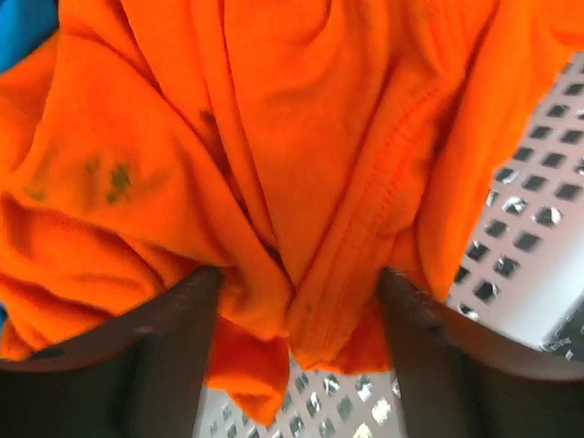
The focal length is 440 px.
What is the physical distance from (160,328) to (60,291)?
5.8 cm

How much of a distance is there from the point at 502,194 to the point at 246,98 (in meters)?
0.098

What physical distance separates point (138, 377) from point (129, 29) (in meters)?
0.094

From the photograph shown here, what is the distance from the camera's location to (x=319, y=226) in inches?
4.85

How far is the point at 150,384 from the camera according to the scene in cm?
8.2

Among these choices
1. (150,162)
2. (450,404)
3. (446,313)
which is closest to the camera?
(450,404)

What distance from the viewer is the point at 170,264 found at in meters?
0.132

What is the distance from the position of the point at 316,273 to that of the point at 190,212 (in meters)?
0.040

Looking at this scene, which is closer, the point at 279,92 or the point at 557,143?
the point at 279,92

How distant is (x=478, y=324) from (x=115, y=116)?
0.106 m

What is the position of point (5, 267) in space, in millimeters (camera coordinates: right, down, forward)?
(-85, 14, 131)

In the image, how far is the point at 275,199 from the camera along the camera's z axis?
0.397ft

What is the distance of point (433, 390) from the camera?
88mm

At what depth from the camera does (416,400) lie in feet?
0.329

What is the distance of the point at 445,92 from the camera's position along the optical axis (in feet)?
0.368

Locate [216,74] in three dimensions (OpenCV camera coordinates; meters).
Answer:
(-0.020, -0.038, 0.117)

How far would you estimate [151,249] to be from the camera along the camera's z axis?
0.128m

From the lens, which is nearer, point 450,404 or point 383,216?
point 450,404

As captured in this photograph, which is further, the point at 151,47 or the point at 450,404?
the point at 151,47

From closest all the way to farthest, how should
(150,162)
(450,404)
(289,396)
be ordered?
(450,404), (150,162), (289,396)

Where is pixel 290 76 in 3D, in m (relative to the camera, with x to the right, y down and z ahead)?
(0.000, -0.037, 0.114)

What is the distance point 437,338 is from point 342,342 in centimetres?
5.3

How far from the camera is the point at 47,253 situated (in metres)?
0.126
